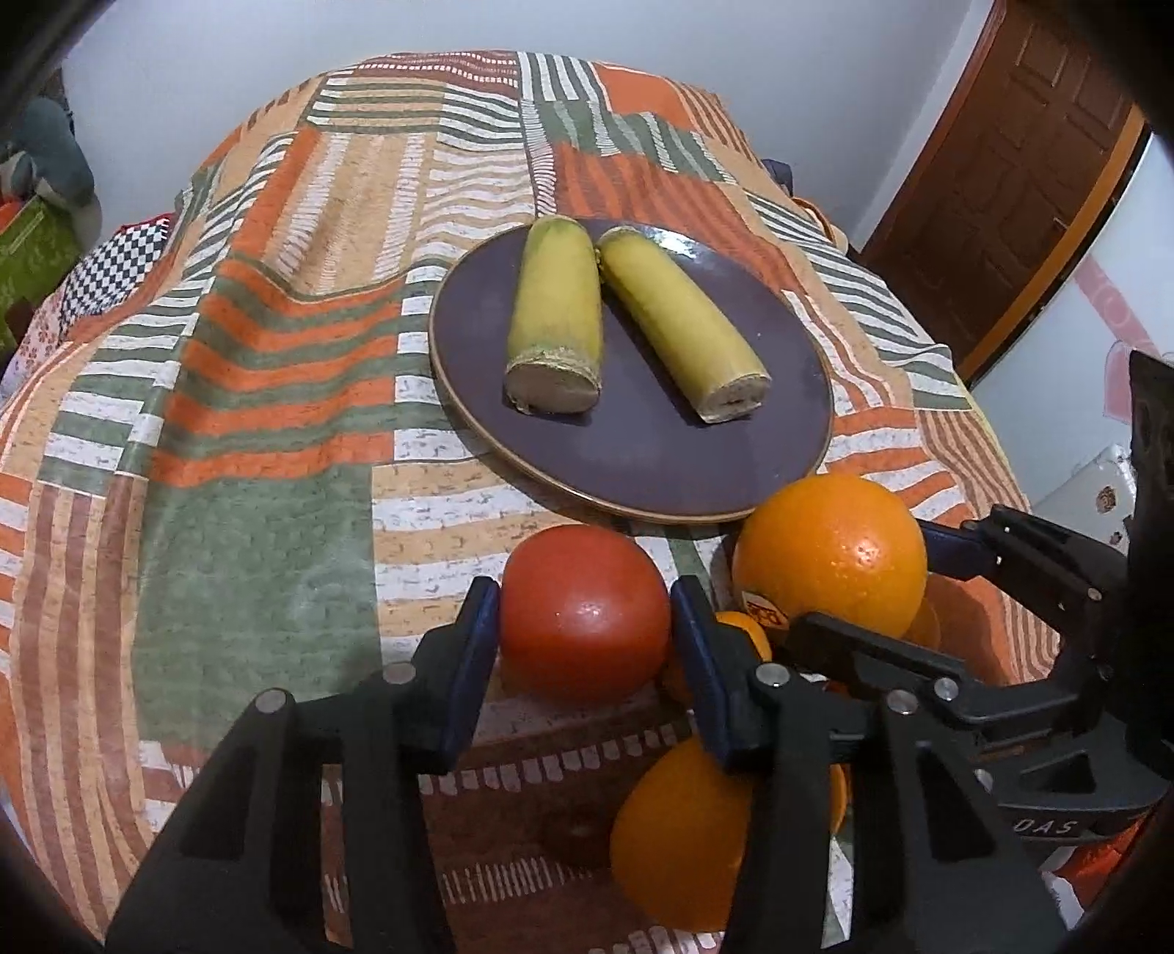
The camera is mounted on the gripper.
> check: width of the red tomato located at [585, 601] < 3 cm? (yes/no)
No.
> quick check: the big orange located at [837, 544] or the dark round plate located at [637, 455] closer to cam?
big orange
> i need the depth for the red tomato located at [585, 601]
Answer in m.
0.10
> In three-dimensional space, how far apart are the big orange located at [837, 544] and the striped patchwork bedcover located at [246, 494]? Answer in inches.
8
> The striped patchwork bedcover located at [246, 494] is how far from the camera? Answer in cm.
13
